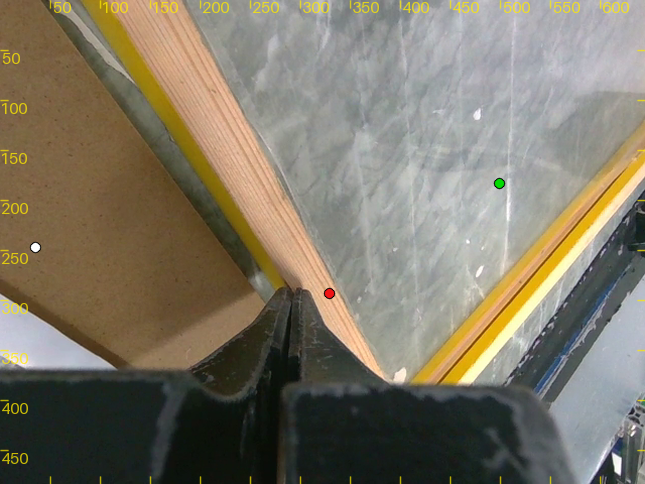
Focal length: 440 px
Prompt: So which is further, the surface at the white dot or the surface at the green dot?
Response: The surface at the green dot.

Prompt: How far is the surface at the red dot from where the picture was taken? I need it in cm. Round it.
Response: 18 centimetres.

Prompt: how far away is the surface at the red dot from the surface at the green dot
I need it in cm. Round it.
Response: 13 centimetres.

